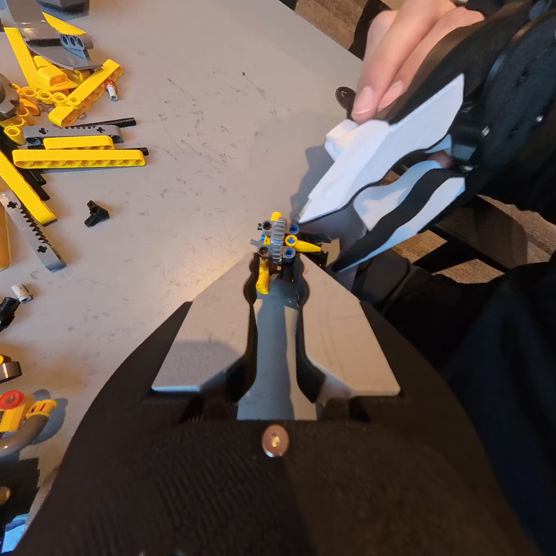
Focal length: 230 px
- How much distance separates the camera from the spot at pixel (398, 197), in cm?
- 17.3 centimeters
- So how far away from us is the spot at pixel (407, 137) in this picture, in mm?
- 120 millimeters
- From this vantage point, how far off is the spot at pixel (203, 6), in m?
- 0.232 meters
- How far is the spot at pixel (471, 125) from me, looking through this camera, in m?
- 0.133 meters
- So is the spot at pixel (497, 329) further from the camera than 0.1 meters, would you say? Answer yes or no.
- yes
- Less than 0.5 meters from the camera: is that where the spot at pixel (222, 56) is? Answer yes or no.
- yes
